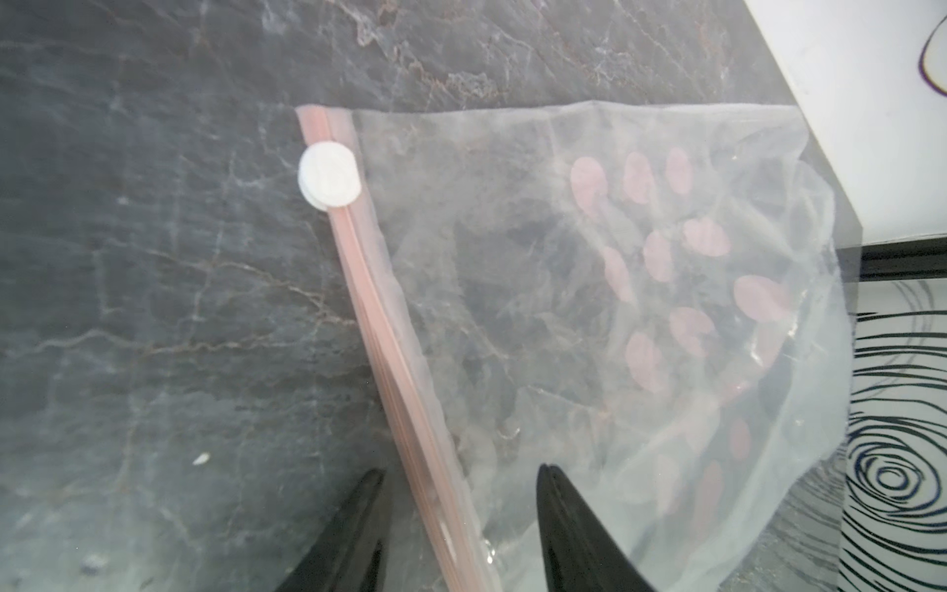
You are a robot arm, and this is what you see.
**Question:** The white slider: lateral and vertical shift needed to align the TCP in meters? Number only. Count right and up as positive.
**Answer:** (-0.039, +0.074)

**Question:** If we only count the gripper's forward direction, how far is the white slider from the fingertips in meters? Number only.
**Answer:** 0.034

